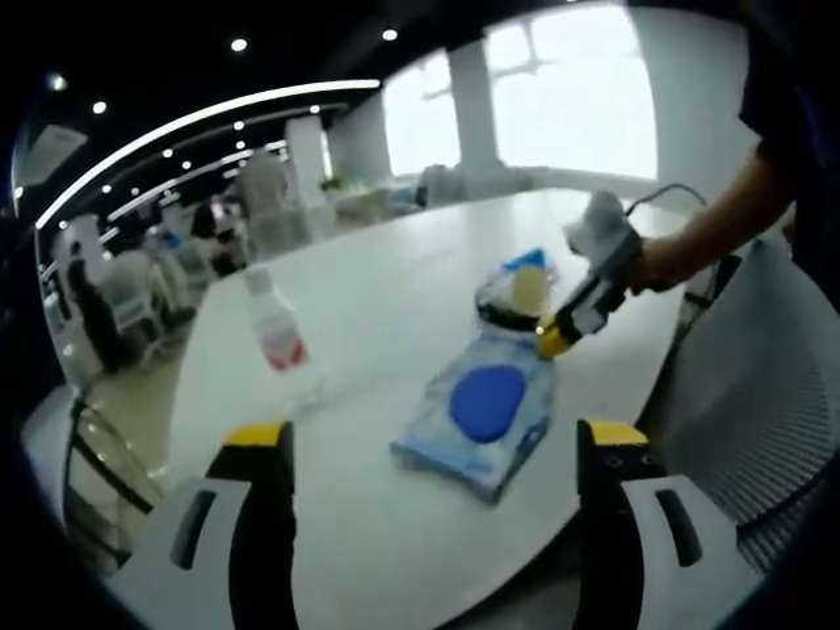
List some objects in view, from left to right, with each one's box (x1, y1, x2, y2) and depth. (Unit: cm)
clear plastic bottle: [244, 269, 326, 416]; 25.6 cm
blue wet wipes pack: [391, 332, 555, 500]; 25.8 cm

